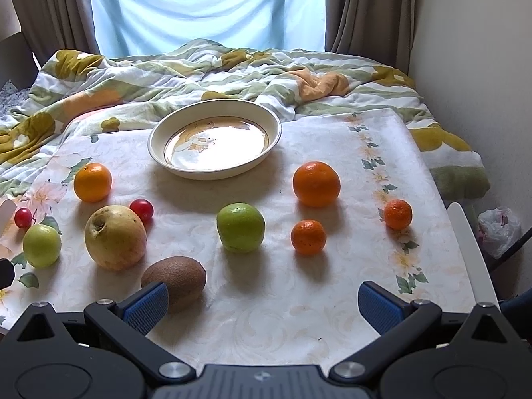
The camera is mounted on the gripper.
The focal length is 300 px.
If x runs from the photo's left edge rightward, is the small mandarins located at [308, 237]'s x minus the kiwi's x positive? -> yes
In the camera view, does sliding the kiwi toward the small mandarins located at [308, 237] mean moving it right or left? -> right
